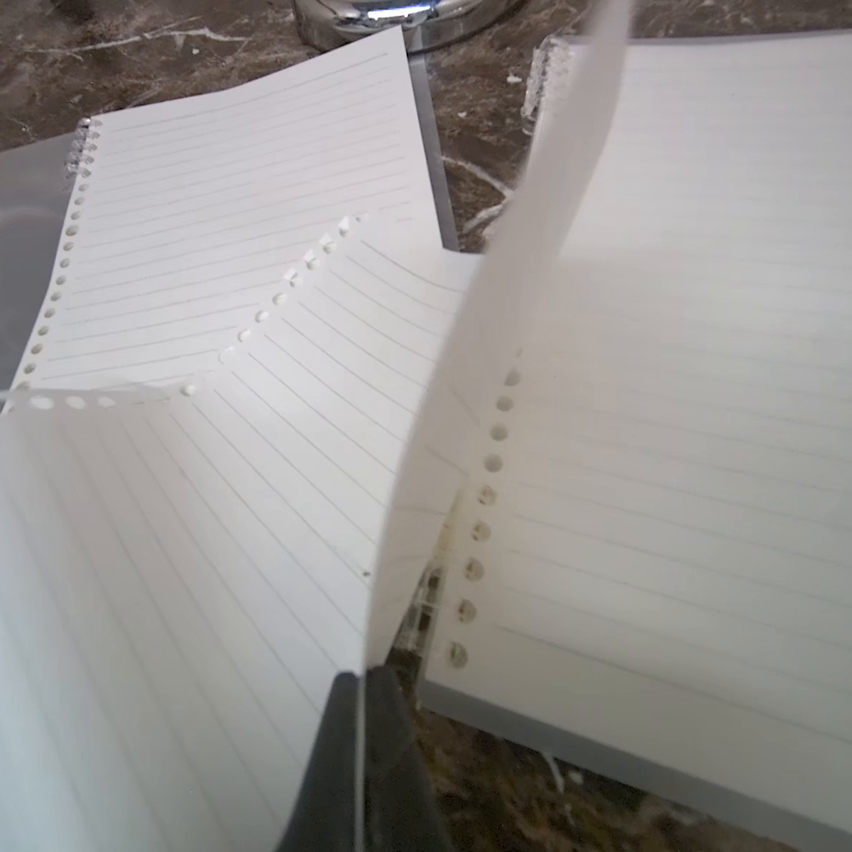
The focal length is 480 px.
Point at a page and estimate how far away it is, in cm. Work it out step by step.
Pixel: (217, 179)
Endpoints: (49, 275), (426, 164)
Size in the image = sqrt((426 - 49)**2 + (275 - 164)**2) = 393 px
Actual size ~ 18.3 cm
Distance = focal length * actual size / size in the image = 480 * 18.3 / 393 = 22.4 cm
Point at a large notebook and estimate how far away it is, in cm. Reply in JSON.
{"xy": [690, 424], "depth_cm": 13.6}
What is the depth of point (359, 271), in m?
0.184
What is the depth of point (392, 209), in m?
0.200
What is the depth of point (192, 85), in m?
0.285
